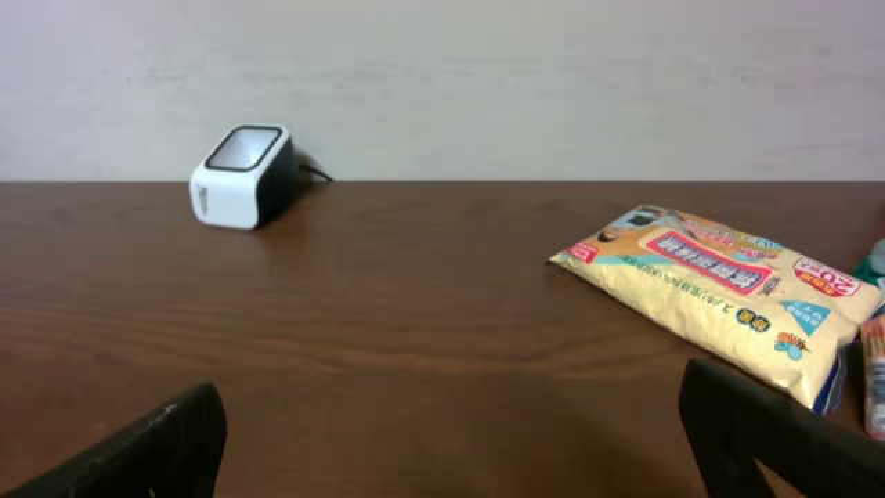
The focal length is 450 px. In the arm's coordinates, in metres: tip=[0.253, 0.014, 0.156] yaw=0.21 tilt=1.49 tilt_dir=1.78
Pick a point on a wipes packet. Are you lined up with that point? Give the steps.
Wipes packet: at (769, 309)
Going straight down, the gripper lands: below the image
Error right in the image ~ 0.226 m
Error up in the image ~ 0.184 m
Image right, in the arm's axes = (cos(yaw), sin(yaw)) = (cos(0.21), sin(0.21)) = (0.978, 0.208)
Image up, in the arm's axes = (-sin(yaw), cos(yaw)) = (-0.208, 0.978)
Move = error right * image right + error up * image up = 0.226 * (0.978, 0.208) + 0.184 * (-0.208, 0.978) = (0.183, 0.227) m
Target = tip + move = (0.253, 0.014) + (0.183, 0.227) = (0.436, 0.241) m
Distance to move = sqrt(0.183**2 + 0.227**2) = 0.292 m
Lined up (within 0.02 m)? 0.292 >= 0.02, so no
